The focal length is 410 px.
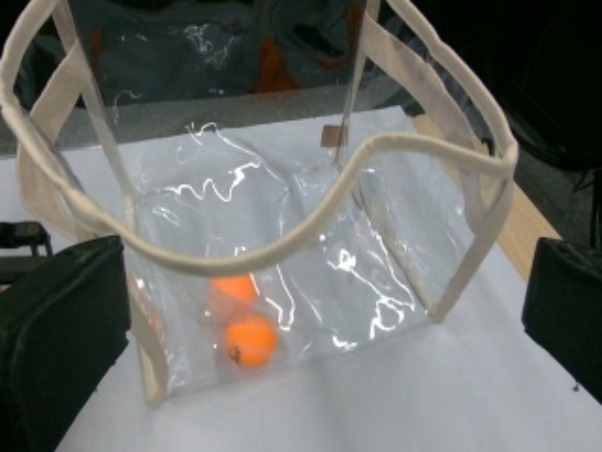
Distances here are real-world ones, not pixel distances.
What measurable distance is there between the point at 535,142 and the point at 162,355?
1.617 m

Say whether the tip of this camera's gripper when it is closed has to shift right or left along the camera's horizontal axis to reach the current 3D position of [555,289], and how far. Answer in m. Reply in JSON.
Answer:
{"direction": "right", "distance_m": 0.044}

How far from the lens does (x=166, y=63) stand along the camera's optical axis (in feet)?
1.105

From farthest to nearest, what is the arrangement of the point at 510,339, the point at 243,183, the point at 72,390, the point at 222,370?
the point at 243,183 > the point at 510,339 > the point at 222,370 > the point at 72,390

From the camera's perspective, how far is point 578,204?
138.3cm

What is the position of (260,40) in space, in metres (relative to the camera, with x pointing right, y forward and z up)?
(-0.035, 0.354, 0.161)

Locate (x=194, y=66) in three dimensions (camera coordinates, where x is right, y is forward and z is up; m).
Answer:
(-0.093, 0.354, 0.139)

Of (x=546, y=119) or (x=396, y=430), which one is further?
(x=546, y=119)

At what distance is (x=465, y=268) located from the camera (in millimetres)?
257

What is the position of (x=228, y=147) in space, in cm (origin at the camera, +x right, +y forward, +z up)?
(-7.6, 42.7, 8.2)

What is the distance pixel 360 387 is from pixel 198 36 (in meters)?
0.308

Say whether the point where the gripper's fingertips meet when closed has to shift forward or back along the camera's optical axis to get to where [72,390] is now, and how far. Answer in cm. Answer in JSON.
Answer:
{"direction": "back", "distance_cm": 4.7}

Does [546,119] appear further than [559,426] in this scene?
Yes

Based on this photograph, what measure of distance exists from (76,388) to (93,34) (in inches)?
11.24

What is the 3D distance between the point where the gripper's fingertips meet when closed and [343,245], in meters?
0.286

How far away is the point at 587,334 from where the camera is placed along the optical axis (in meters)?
0.075

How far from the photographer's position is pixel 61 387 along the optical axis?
0.206 ft

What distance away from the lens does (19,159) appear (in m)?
0.201

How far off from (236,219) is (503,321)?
26.0 cm

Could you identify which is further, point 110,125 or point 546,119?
point 546,119

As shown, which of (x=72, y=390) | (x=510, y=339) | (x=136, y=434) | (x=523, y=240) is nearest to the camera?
(x=72, y=390)

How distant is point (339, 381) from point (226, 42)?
0.962 feet

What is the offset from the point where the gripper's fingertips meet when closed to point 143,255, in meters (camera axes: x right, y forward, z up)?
(-0.057, 0.019, -0.003)

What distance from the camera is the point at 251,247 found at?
38.1 cm

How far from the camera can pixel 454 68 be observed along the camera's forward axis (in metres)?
0.231

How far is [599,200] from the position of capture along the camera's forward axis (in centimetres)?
139.0

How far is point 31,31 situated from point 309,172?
11.22 inches
